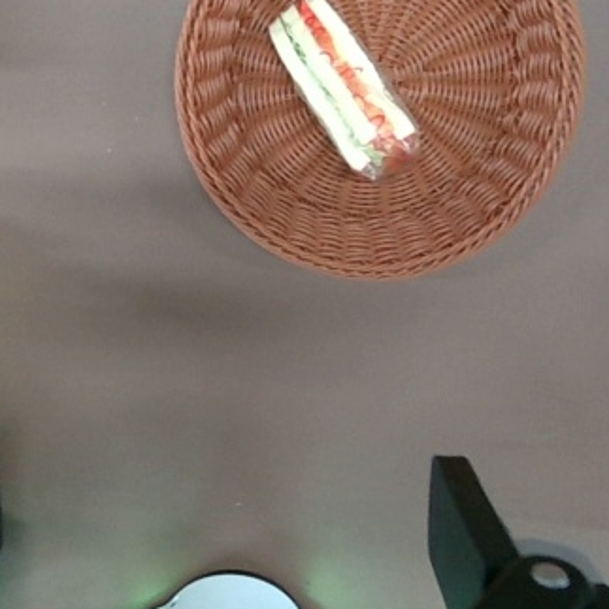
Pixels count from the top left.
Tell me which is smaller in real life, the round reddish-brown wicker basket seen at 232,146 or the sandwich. The sandwich.
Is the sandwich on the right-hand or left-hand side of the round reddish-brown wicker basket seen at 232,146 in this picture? Right.
